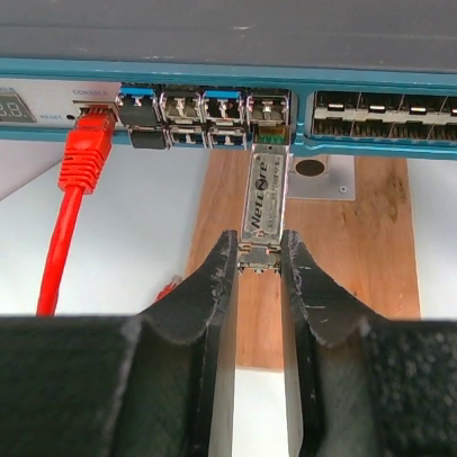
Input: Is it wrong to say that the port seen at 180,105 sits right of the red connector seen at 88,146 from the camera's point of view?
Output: no
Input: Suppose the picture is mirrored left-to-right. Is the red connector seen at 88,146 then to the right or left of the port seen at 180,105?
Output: right
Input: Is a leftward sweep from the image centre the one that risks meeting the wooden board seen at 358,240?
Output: no
